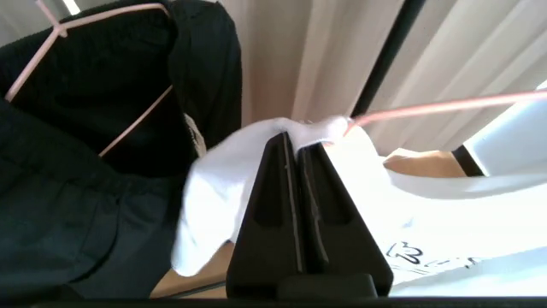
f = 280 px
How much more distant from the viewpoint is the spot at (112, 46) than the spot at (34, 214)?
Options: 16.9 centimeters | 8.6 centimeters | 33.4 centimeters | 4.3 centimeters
4.3 centimeters
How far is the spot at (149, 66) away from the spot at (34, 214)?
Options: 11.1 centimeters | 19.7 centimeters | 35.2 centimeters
19.7 centimeters
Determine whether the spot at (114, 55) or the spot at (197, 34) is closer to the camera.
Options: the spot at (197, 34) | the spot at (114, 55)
the spot at (114, 55)
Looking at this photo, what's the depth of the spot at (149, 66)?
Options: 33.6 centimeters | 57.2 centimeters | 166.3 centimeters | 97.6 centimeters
33.6 centimeters
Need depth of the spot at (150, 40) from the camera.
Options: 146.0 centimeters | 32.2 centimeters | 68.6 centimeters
32.2 centimeters
